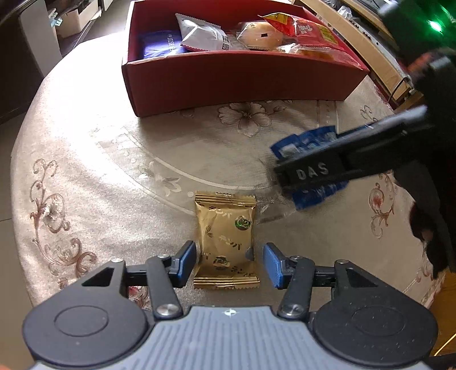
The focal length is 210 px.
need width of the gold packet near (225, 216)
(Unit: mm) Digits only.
37
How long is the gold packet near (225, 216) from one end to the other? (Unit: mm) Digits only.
66
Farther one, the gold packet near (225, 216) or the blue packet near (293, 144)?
blue packet
